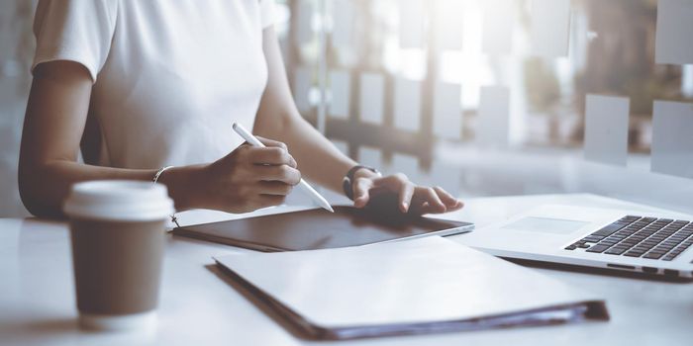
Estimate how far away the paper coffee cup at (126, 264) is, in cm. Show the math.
Opposite edges: (119, 180), (119, 330)
Real span: about 11.9 cm
Span in the image = 330 - 180 = 150 px
Focal length: about 770 px
Depth = focal length * real span / span in the image = 770 * 11.9 / 150 = 61.1 cm
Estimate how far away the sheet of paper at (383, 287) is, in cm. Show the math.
Opposite edges: (214, 258), (601, 302)
Real span: about 37.9 cm
Span in the image = sqrt((601 - 214)^2 + (302 - 258)^2) = 389 px
Depth = focal length * real span / span in the image = 770 * 37.9 / 389 = 75.0 cm
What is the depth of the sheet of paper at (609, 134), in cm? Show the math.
Opposite edges: (607, 95), (604, 163)
Real span: about 15.0 cm
Span in the image = sqrt((607 - 604)^2 + (163 - 95)^2) = 68 px
Depth = focal length * real span / span in the image = 770 * 15.0 / 68 = 169.9 cm
